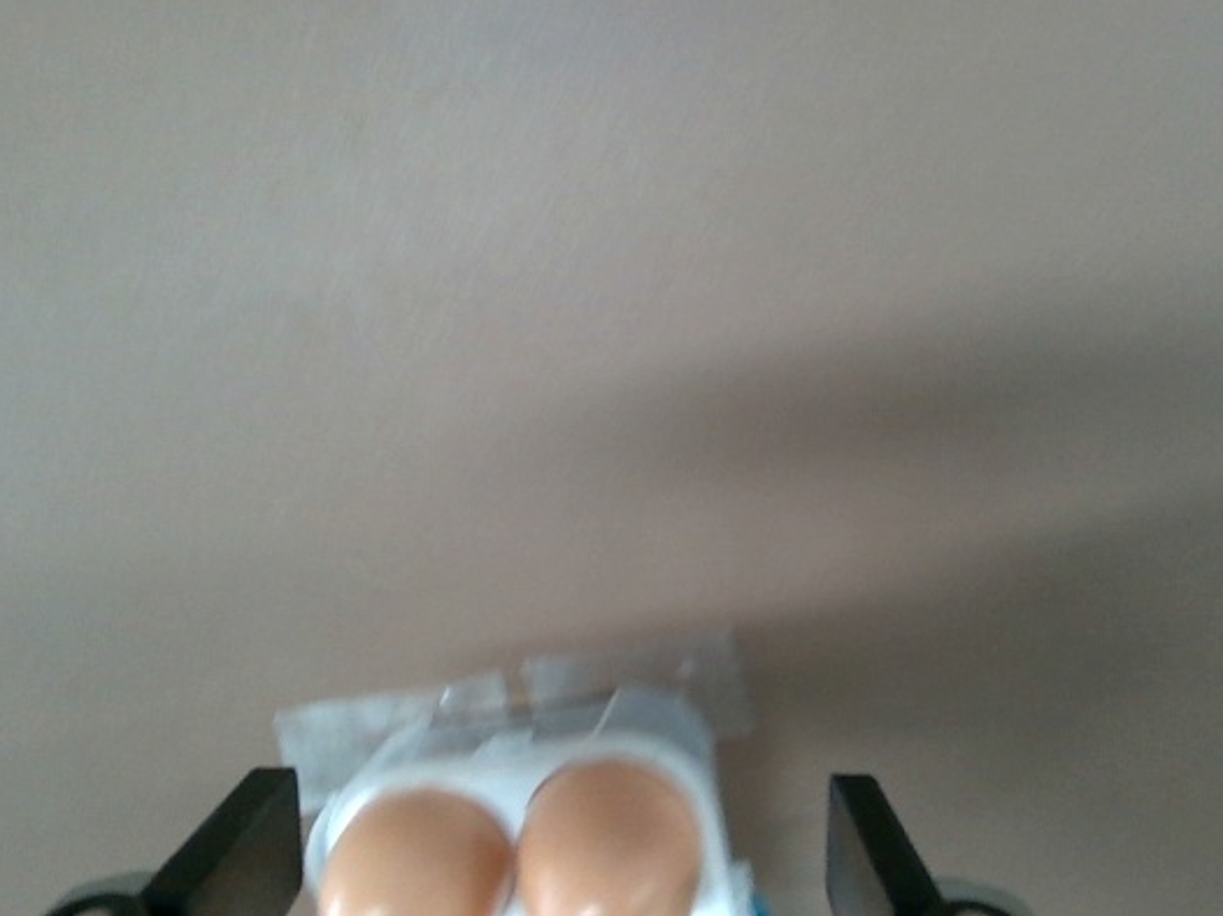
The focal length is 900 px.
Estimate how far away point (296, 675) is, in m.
0.249
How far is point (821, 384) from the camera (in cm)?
22.0
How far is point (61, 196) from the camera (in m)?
0.228
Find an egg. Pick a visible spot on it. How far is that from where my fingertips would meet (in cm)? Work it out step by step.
Where the fingertips would meet: pixel (571, 793), depth ≈ 16.4 cm
Egg: pixel (612, 840), depth ≈ 18.9 cm
Forward = object depth - fingertip depth = 18.9 - 16.4 = 2.5 cm
Right of the fingertips ≈ 0.7 cm
Down from the fingertips ≈ 1.9 cm
Straight-line distance = sqrt(forward^2 + right^2 + down^2) = sqrt(2.5^2 + 0.7^2 + 1.9^2) = 3.2 cm
